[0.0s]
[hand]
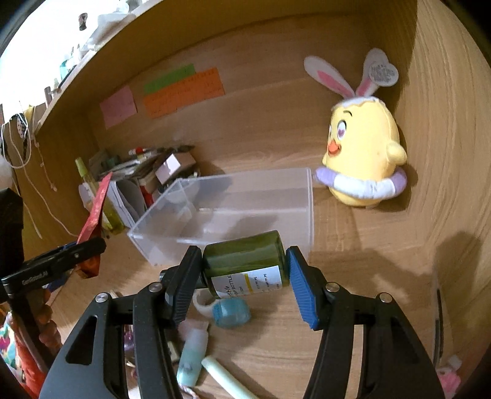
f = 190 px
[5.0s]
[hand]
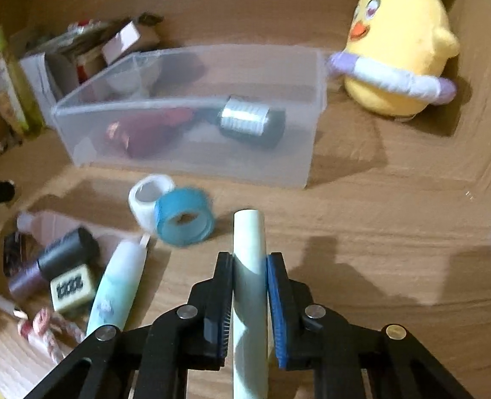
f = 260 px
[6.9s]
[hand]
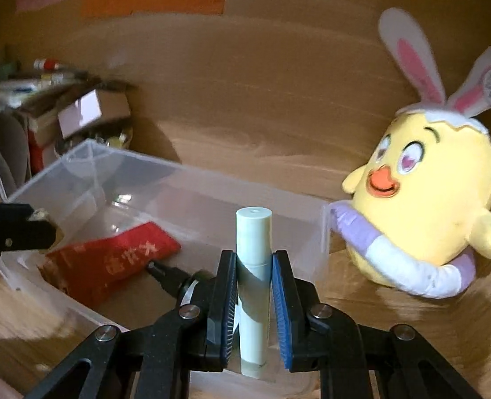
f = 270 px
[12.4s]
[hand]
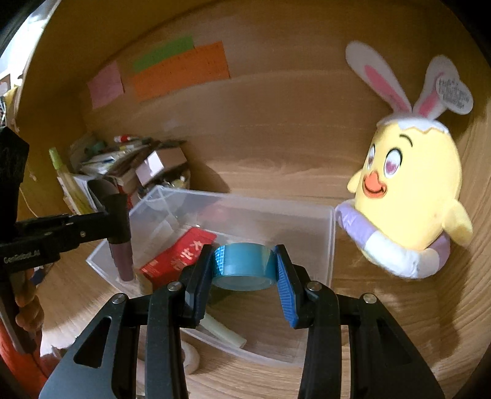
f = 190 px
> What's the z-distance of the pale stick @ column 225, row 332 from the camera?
around 6.1 inches
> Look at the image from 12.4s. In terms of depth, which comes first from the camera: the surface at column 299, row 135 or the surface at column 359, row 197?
the surface at column 359, row 197
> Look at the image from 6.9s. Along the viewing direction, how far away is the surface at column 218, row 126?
around 13.0 inches
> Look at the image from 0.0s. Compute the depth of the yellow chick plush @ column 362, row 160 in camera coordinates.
around 8.4 inches
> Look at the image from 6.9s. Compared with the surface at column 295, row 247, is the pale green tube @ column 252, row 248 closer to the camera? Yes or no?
yes
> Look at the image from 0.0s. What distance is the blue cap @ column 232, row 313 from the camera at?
around 6.5 inches
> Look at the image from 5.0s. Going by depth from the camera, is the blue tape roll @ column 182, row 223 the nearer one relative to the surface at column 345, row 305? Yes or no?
no
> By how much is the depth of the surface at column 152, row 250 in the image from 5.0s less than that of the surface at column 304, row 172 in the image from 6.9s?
6.5 inches
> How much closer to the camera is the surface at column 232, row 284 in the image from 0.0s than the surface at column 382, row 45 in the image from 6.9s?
4.9 inches
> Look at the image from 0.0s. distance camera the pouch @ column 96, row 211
around 6.9 inches
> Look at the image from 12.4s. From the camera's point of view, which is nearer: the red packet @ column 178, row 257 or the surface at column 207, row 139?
the red packet @ column 178, row 257
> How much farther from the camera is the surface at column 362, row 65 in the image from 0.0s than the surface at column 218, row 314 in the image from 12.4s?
1.8 inches
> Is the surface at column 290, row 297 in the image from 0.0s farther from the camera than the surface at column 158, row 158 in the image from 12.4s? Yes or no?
no
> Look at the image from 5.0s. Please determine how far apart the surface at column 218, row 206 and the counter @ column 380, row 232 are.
around 4.9 inches
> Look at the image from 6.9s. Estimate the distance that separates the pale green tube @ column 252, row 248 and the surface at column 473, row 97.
around 9.6 inches
